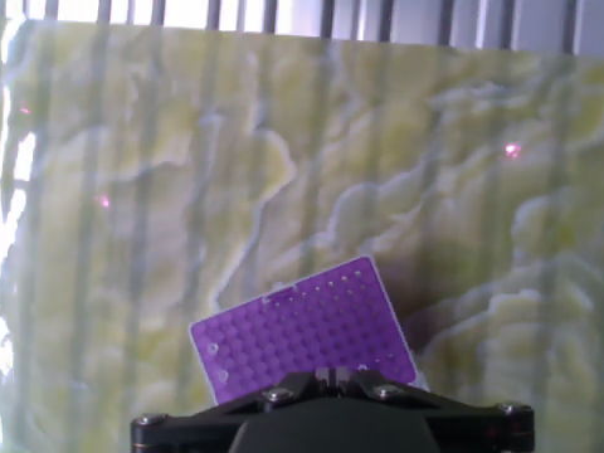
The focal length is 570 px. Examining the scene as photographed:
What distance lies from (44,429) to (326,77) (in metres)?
0.317

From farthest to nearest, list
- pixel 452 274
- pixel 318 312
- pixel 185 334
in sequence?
pixel 185 334
pixel 452 274
pixel 318 312

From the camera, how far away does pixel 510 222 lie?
0.364 m

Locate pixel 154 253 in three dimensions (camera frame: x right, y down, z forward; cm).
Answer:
(-10.3, 1.9, 40.6)

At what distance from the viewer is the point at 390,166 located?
37.8cm

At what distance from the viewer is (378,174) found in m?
0.379

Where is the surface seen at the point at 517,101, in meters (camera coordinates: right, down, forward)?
(0.141, -0.082, 0.364)

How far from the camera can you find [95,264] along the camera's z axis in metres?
0.413

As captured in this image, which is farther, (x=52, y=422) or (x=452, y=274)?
(x=52, y=422)

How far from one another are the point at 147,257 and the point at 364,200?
0.513 feet

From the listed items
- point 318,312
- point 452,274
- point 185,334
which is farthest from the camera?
point 185,334

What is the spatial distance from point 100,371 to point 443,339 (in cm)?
24.0

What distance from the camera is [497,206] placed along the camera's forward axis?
0.365m

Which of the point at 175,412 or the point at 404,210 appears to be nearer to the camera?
the point at 404,210

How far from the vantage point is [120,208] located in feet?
1.345

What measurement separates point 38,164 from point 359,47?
0.241 metres

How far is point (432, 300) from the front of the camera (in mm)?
373

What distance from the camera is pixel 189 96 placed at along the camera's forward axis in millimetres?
402

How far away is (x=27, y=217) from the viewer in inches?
16.61

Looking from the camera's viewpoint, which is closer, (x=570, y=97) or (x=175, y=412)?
(x=570, y=97)

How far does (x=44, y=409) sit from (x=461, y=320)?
299 mm

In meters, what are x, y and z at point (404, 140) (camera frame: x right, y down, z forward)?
(0.069, -0.058, 0.376)

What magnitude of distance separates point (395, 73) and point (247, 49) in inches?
4.08
